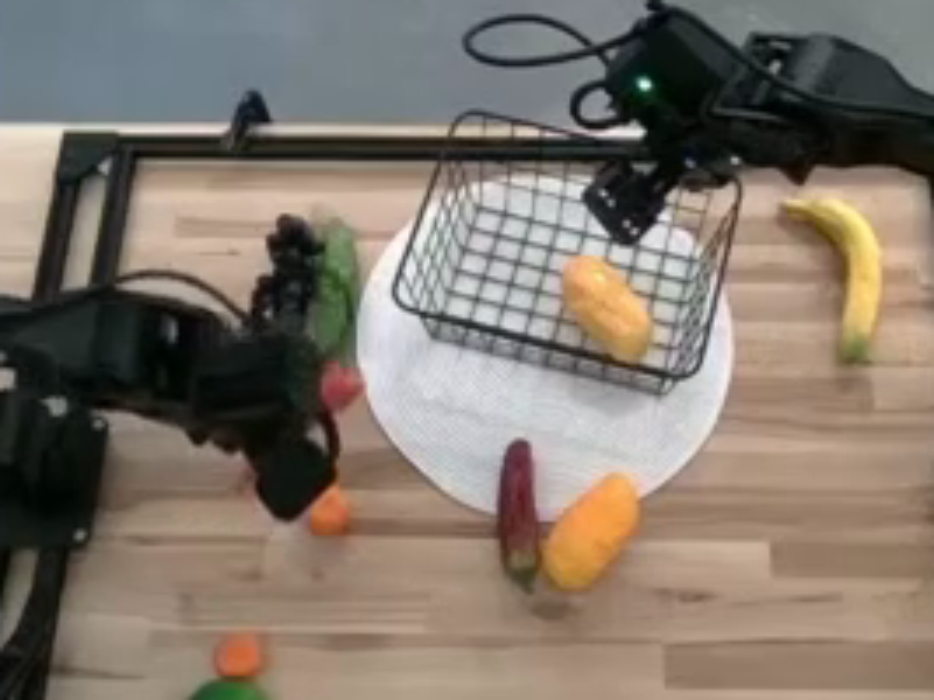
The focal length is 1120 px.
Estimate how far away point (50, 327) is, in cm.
71.5
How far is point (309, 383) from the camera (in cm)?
79.5
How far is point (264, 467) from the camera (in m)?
0.864
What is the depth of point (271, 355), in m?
0.755
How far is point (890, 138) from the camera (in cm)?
69.6
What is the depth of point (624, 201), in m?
0.847
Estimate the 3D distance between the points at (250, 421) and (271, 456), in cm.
3.3
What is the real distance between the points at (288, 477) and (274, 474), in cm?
1.3
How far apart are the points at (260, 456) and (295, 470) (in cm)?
4.4
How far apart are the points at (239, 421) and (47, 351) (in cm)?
17.6
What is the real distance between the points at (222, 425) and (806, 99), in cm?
47.6
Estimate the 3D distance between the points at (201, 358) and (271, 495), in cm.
14.5
